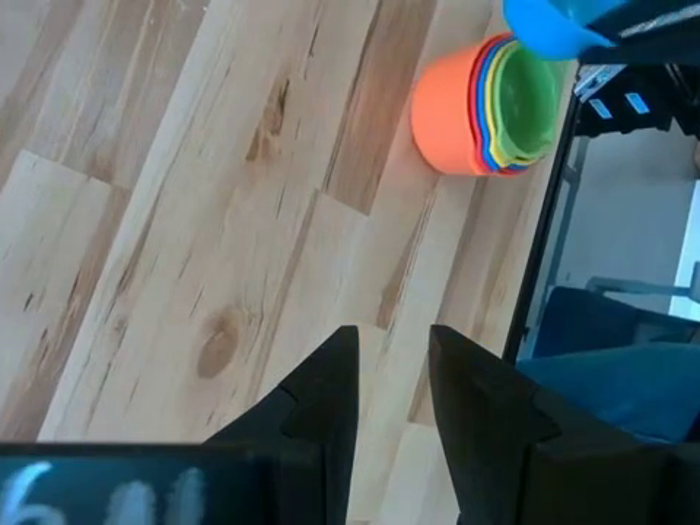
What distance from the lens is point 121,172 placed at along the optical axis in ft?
0.692

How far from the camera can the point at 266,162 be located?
0.254 meters

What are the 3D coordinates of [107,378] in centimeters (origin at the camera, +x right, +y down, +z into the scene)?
(-11.0, 5.3, 21.4)

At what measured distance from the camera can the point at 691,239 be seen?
300.0cm

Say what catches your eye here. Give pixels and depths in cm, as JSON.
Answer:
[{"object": "nested cups", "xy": [487, 105], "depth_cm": 26.4}]

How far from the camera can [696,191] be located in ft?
10.227

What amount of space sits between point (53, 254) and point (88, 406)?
0.225 ft

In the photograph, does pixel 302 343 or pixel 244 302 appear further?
pixel 302 343

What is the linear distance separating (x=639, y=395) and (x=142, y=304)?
0.840 m

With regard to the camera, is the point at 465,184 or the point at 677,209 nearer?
the point at 465,184

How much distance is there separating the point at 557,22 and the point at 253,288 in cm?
19.5

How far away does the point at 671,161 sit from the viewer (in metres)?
2.872

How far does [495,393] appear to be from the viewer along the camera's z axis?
0.072 m

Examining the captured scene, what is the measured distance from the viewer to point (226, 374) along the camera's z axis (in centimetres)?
24.9

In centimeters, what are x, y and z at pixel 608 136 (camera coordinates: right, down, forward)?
(130.9, -63.8, 236.1)

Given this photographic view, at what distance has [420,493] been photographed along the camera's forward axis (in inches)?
13.88

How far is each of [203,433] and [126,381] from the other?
0.050m

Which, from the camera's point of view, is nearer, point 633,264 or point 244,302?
point 244,302
